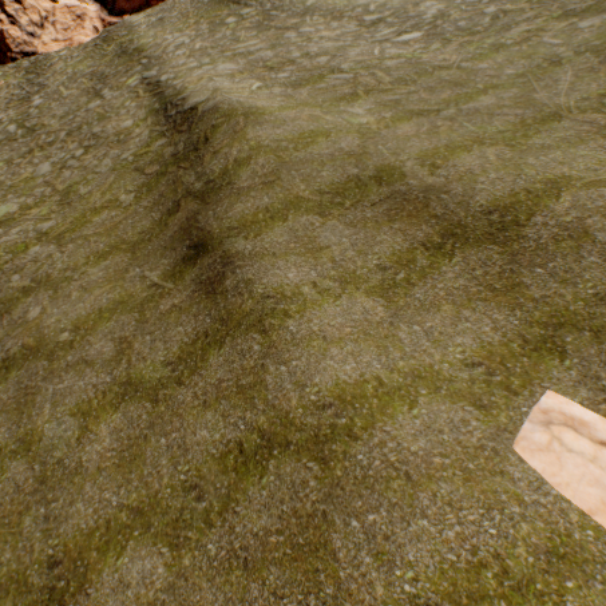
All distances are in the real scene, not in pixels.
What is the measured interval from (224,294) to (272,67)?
16167 millimetres

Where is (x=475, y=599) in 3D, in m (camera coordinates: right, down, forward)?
(2.23, 3.91, 6.43)

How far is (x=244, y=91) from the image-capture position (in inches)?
754

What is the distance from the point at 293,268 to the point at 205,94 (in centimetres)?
1292

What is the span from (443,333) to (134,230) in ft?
36.8

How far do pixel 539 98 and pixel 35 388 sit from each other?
18375 millimetres

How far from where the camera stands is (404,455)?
7735mm

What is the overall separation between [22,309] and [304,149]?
37.0 feet

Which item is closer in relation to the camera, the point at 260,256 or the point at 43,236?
the point at 260,256

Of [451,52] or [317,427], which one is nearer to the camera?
[317,427]

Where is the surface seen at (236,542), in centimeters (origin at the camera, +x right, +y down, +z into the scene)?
(-119, 401, 757)

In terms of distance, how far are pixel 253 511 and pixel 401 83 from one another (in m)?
17.2

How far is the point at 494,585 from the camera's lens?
6.52 metres

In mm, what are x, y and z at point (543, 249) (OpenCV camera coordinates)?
(5373, -1285, 10367)

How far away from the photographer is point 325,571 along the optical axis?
22.8 ft

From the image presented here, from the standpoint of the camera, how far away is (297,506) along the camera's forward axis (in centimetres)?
759

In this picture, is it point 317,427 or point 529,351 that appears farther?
point 529,351

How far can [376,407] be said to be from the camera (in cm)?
838

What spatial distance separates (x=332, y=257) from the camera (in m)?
11.6

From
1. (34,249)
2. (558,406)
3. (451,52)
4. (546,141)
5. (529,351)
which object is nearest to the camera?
(558,406)

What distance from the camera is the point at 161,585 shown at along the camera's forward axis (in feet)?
24.4

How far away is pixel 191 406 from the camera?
31.3ft

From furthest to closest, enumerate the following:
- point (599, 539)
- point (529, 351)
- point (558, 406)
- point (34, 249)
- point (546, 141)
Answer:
point (34, 249)
point (546, 141)
point (529, 351)
point (558, 406)
point (599, 539)
